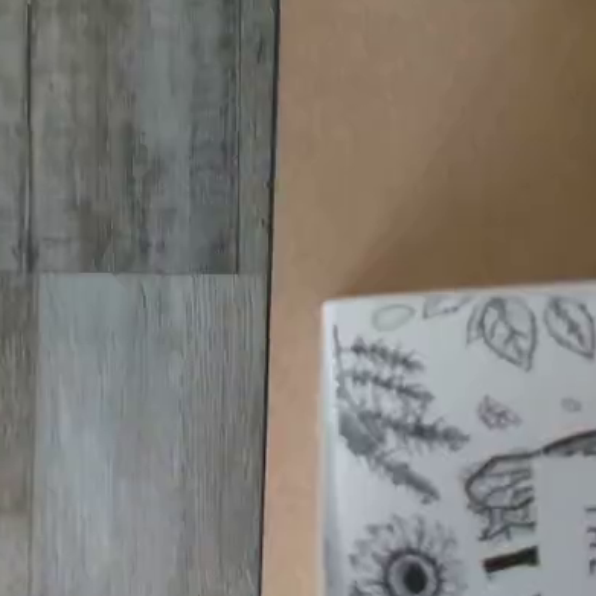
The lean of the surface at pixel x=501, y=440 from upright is 83°.
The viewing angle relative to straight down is 2°.
